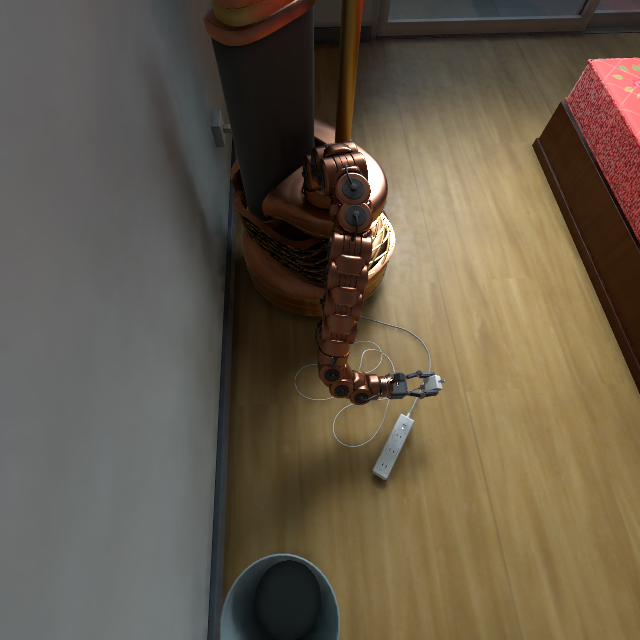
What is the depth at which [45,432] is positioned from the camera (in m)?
0.427

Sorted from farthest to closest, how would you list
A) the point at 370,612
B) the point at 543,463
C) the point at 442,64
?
the point at 442,64, the point at 543,463, the point at 370,612

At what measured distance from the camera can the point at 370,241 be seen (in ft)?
3.164

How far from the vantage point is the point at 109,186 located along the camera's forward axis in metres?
0.601

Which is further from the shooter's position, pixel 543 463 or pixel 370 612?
pixel 543 463

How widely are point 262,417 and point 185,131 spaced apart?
88.2 cm

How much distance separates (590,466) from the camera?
4.100 feet

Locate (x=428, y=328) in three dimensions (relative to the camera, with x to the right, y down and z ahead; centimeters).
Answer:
(40.4, 3.2, 145.9)

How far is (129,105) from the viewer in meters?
0.690

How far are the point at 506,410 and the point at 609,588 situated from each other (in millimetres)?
535

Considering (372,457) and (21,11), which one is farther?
(372,457)

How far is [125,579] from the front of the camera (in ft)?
1.923

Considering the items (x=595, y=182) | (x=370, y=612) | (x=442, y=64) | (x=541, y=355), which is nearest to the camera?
(x=370, y=612)

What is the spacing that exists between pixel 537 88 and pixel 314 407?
208.2cm

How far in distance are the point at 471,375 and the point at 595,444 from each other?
434mm

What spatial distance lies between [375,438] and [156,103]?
1.093 m

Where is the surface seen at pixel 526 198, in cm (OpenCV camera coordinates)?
(92.1, -54.2, 174.8)

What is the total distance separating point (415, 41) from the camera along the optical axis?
227.4 centimetres

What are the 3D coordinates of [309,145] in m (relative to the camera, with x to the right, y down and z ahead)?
(-0.034, -0.566, 1.272)

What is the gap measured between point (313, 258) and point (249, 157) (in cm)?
35.5

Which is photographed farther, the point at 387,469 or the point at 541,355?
the point at 541,355

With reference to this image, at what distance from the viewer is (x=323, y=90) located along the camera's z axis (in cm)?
206.8

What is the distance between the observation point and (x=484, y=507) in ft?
3.917
